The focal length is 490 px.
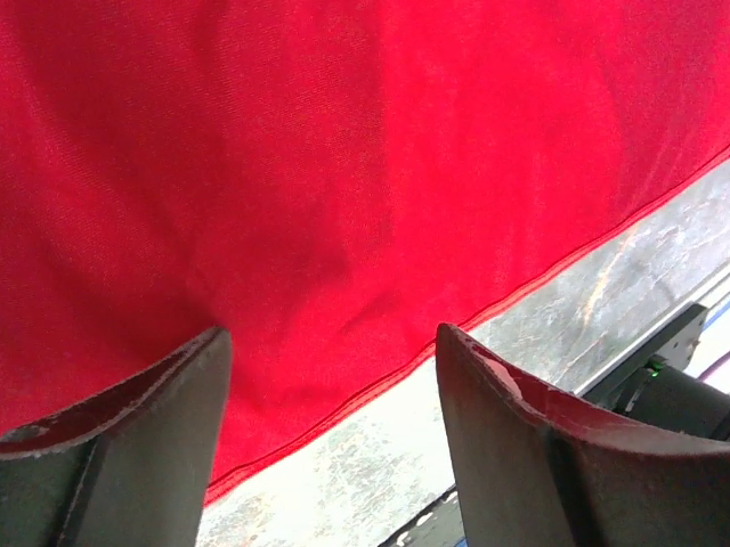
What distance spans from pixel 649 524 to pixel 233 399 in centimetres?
13.0

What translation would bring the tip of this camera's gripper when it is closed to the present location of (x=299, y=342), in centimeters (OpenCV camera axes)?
(-1.2, 0.5, 2.0)

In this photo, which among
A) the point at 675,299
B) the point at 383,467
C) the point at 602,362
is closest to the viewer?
the point at 383,467

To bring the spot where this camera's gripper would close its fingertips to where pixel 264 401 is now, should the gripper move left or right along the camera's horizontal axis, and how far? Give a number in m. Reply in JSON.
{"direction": "left", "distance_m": 0.024}

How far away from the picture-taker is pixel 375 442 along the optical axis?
0.729ft

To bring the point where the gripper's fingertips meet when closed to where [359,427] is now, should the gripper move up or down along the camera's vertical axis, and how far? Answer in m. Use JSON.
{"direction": "down", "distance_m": 0.047}

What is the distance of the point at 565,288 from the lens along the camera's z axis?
0.902 ft

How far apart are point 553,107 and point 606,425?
0.528 feet

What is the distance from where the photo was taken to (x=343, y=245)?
16.4 centimetres

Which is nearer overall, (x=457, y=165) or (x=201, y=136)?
(x=201, y=136)

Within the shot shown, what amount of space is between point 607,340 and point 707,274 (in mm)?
149

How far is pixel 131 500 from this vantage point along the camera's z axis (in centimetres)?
7.7

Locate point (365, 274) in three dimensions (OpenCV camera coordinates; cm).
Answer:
(0.0, 0.0, 17.6)

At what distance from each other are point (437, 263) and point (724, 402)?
28.6 centimetres

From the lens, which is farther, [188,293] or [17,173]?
[188,293]

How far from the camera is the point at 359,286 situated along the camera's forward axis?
0.18 meters

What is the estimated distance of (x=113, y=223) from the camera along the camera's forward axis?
116 millimetres

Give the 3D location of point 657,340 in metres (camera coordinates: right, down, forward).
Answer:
(0.229, 0.052, 0.399)

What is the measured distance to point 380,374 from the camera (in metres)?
0.20

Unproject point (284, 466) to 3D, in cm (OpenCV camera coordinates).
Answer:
(-3.2, 7.6, 19.1)

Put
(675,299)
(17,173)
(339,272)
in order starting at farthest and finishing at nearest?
(675,299)
(339,272)
(17,173)

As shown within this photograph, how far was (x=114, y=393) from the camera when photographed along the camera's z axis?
0.09 metres

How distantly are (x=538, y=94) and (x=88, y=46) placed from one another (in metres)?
0.16

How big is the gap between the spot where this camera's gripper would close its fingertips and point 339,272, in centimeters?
2.7

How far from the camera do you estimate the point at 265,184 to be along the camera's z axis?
137 mm

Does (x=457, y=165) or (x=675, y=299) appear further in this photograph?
(x=675, y=299)

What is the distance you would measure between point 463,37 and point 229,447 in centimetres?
15.8
